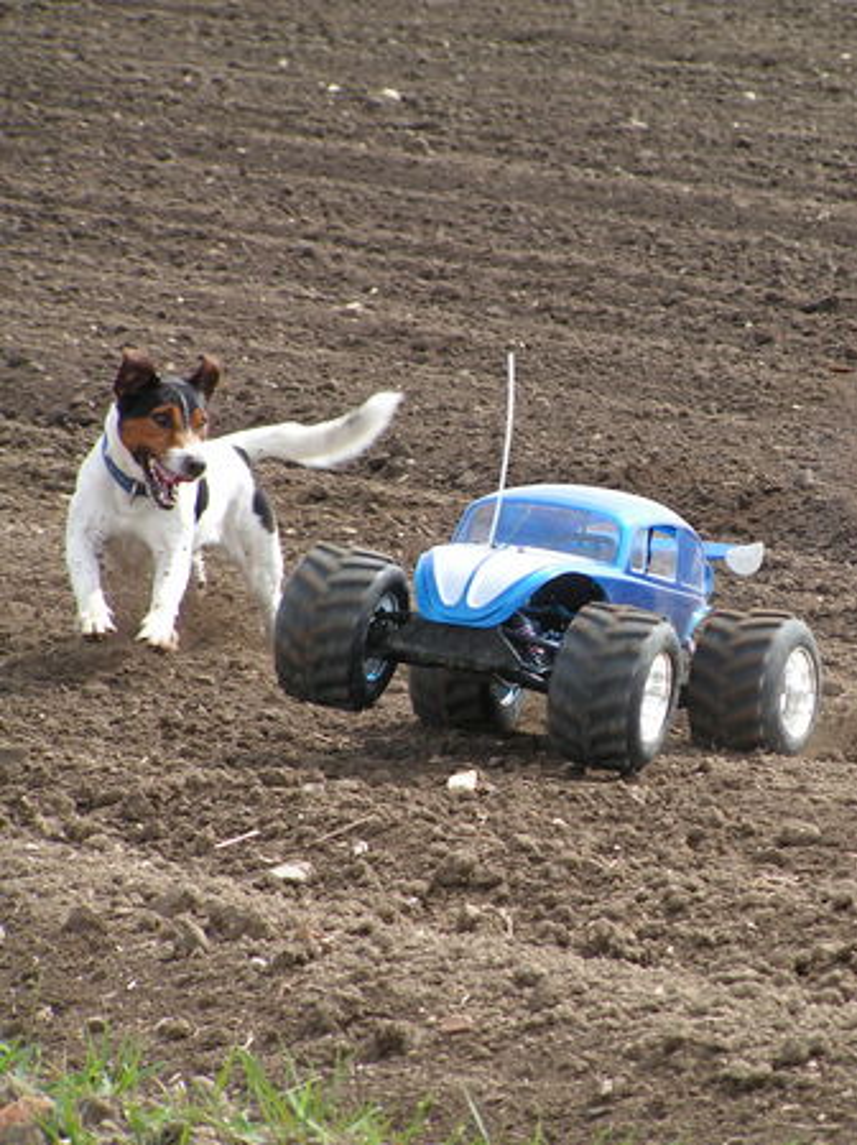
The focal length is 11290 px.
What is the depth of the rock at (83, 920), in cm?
1190.3
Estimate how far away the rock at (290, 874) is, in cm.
1070.0
